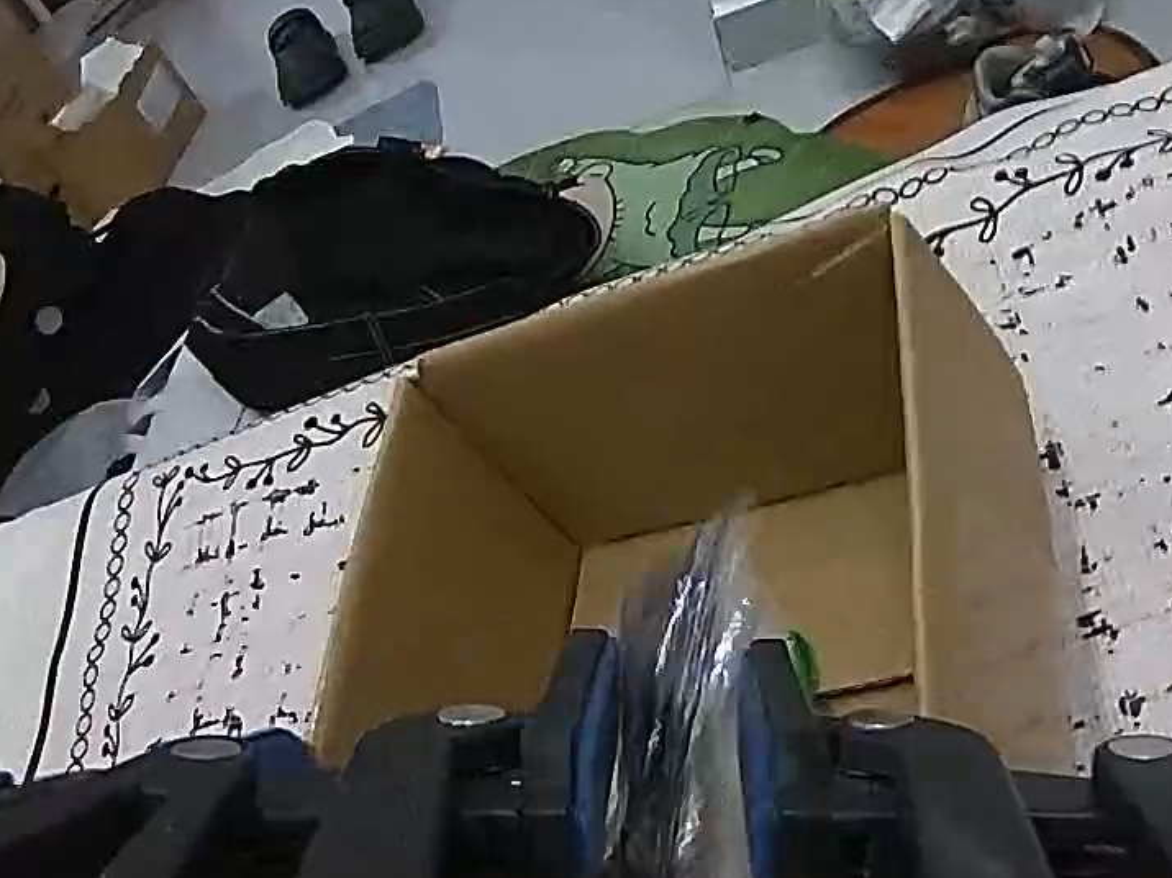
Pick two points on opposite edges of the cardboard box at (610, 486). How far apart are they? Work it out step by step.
Physical size: about 17.6 cm
Edges: (370, 484), (1042, 492)
Size in pixels = sqrt((1042 - 370)^2 + (492 - 484)^2) = 672 px
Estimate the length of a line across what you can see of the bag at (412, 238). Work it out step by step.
Physical size: about 37.1 cm
Edges: (190, 326), (541, 188)
Size in pixels = sqrt((541 - 190)^2 + (326 - 188)^2) = 377 px
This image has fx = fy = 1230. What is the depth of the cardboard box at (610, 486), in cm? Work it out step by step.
Distance = focal length * physical size / size in pixels = 1230 * 17.6 / 672 = 32.2 cm
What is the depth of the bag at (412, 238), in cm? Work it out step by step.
Distance = focal length * physical size / size in pixels = 1230 * 37.1 / 377 = 121.0 cm
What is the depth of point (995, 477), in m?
0.274
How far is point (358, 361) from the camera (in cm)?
104.8
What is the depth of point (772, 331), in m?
0.322
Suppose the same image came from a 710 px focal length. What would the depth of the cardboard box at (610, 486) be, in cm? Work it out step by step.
Distance = focal length * physical size / size in pixels = 710 * 17.6 / 672 = 18.6 cm
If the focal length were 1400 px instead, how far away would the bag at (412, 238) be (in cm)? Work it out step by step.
Distance = focal length * physical size / size in pixels = 1400 * 37.1 / 377 = 137.8 cm
